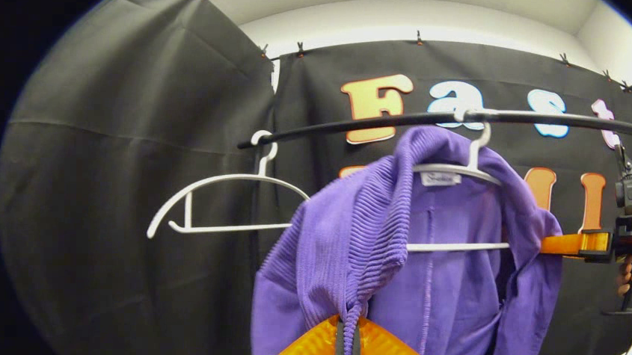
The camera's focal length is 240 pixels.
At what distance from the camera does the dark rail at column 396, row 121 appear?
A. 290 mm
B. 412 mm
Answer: A.
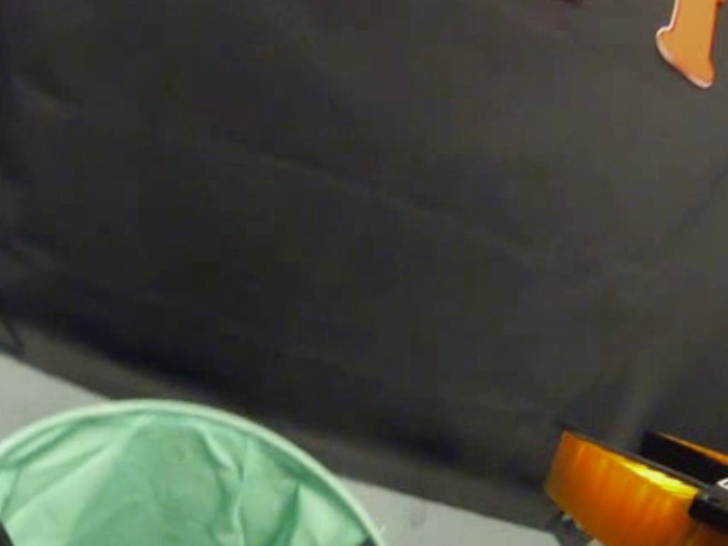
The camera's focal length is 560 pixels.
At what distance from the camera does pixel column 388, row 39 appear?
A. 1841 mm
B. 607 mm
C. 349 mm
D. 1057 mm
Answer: B.
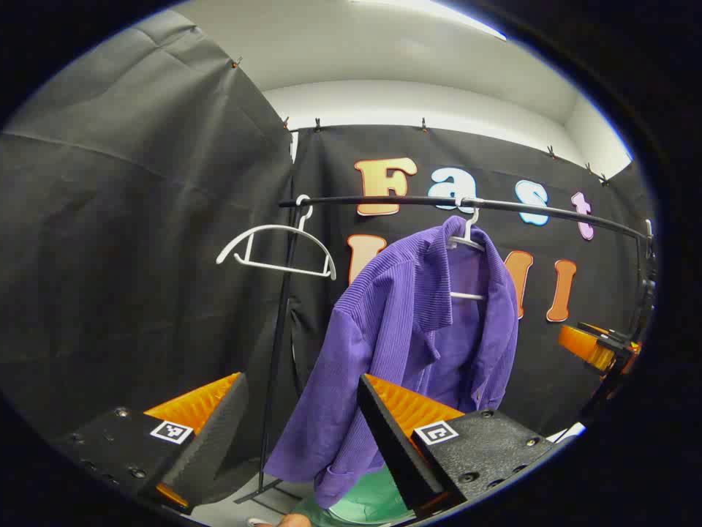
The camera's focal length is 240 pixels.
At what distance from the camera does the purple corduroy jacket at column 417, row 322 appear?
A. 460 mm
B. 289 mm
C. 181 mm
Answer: B.
